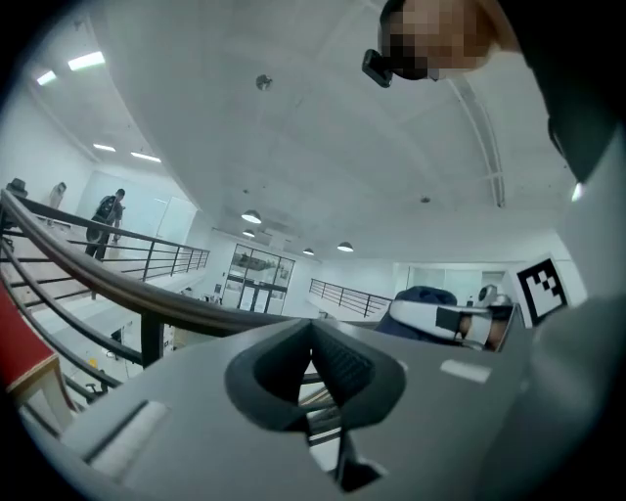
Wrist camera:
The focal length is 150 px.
| sensor-to-pixel (385, 271) distance | 15 feet. |
| sensor-to-pixel (249, 264) distance | 23 feet. |
| sensor-to-pixel (269, 292) distance | 24 feet. |
